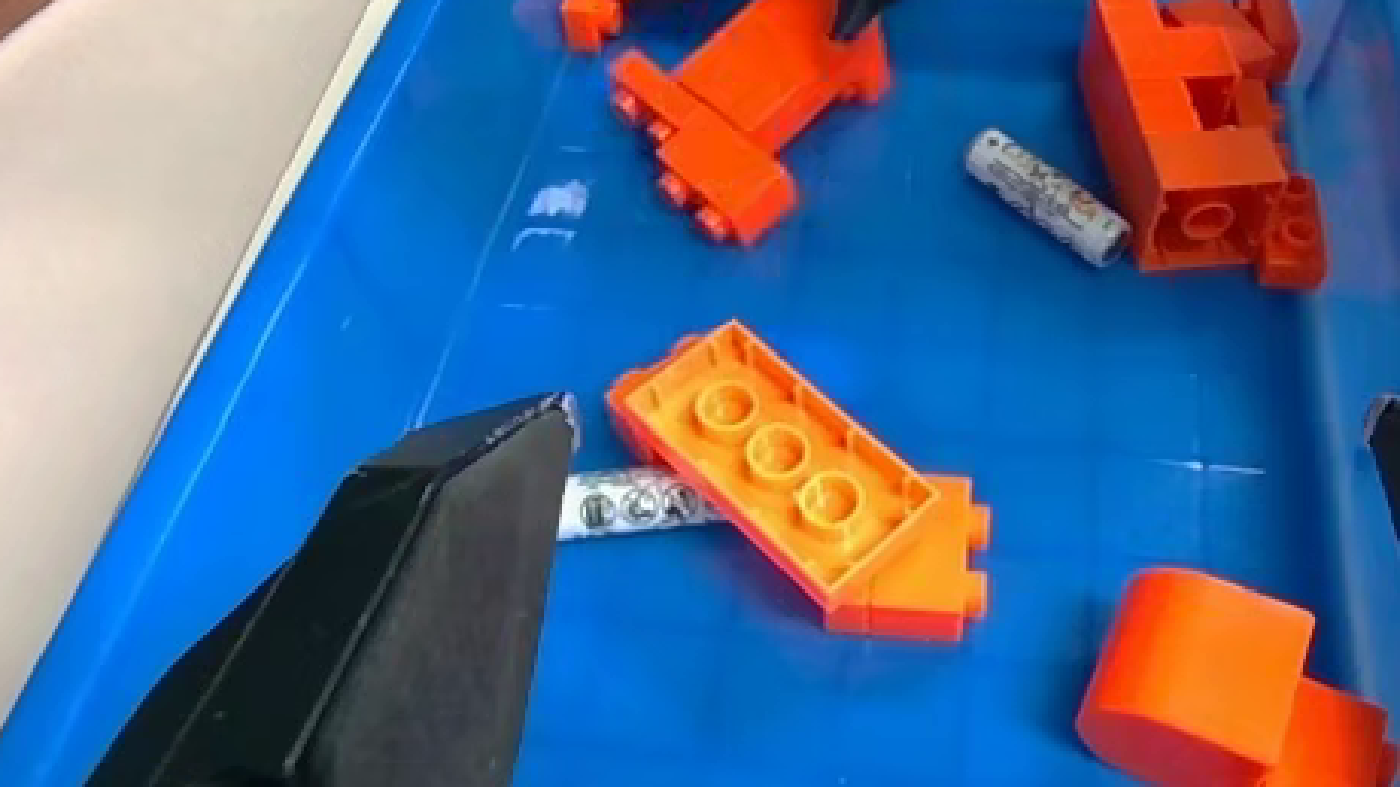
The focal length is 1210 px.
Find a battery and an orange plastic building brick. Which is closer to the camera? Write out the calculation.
Battery: pixel (1037, 189), depth ≈ 27.9 cm
Orange plastic building brick: pixel (1198, 676), depth ≈ 19.2 cm
Comparison: 19.2 < 27.9
Closer: orange plastic building brick
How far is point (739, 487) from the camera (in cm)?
22.3
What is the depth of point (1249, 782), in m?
0.191
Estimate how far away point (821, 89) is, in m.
0.293
